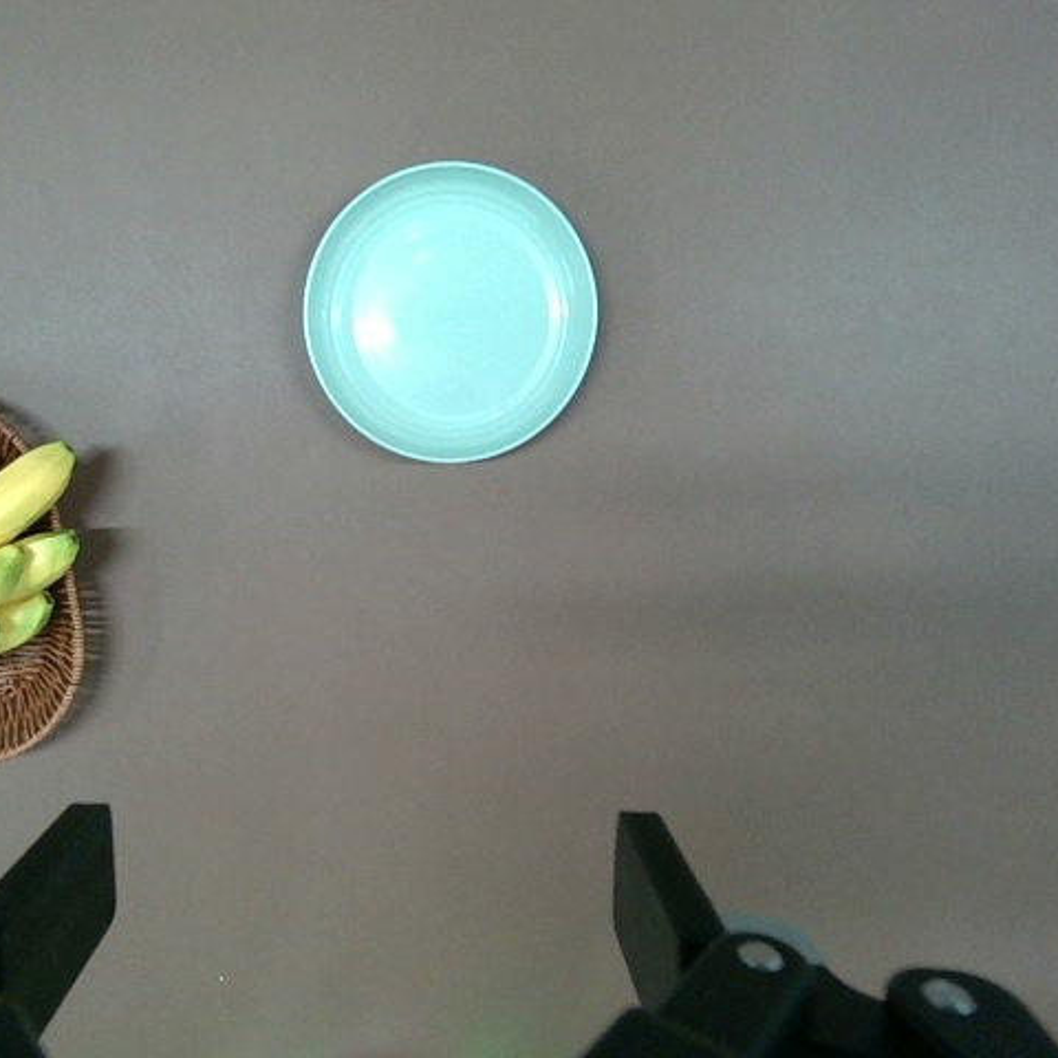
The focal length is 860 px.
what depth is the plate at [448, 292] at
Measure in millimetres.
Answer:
Looks like 593 mm.
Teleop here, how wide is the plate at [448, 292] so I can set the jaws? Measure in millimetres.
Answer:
Probably around 198 mm.
